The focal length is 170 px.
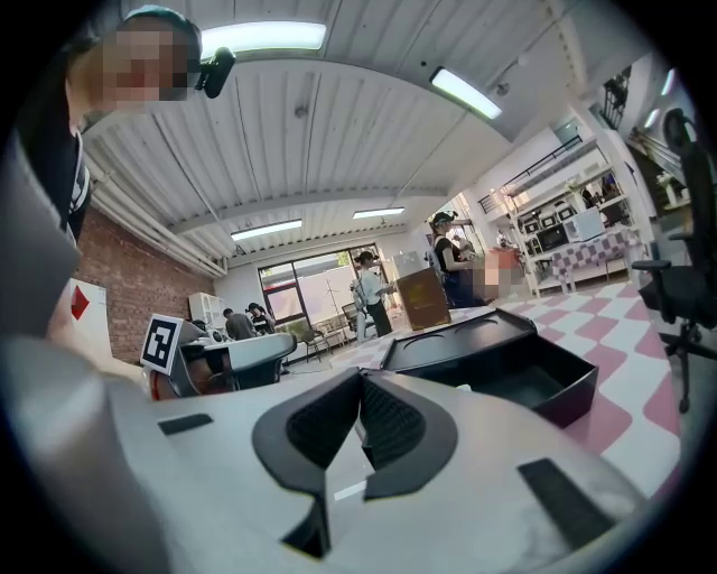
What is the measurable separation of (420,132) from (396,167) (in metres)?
0.765

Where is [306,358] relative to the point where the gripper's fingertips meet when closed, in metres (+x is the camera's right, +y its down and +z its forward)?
(-1.220, 1.758, 3.611)

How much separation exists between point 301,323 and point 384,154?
4159 millimetres

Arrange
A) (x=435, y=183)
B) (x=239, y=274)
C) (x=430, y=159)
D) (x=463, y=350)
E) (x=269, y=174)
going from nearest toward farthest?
(x=463, y=350)
(x=269, y=174)
(x=430, y=159)
(x=435, y=183)
(x=239, y=274)

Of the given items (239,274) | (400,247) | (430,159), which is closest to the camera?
(430,159)

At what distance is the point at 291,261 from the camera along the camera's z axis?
4320mm

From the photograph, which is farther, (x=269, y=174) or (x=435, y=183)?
(x=435, y=183)

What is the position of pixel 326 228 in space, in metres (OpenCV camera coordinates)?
(-0.785, -1.342, 4.056)

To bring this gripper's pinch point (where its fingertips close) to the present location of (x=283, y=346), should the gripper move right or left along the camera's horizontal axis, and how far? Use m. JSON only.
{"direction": "left", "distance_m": 0.082}

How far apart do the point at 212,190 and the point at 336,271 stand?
10.940ft

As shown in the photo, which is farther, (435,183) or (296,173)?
(435,183)

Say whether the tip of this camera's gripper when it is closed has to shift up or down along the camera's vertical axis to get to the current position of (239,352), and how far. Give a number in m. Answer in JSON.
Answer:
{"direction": "down", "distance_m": 0.025}

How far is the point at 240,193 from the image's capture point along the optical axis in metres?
2.009

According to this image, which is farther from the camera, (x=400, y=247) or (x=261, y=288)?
(x=400, y=247)

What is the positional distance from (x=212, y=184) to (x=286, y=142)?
3.695 feet

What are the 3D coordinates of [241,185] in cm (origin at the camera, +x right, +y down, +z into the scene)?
(-162.2, -134.2, 188.3)

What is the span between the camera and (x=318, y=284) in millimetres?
4422

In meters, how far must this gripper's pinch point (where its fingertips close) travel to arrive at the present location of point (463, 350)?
0.212

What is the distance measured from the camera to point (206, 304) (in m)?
2.500

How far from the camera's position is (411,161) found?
250.5 centimetres

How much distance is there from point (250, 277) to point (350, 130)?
3.909 m

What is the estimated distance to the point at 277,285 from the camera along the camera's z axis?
4.212m

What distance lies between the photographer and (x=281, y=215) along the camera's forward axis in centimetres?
296.7

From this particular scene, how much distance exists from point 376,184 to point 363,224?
61.83 inches

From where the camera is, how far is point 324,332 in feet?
13.974

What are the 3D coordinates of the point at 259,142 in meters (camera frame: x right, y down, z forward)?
(-1.106, -1.559, 1.408)

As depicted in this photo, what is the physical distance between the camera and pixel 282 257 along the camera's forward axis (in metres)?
4.246
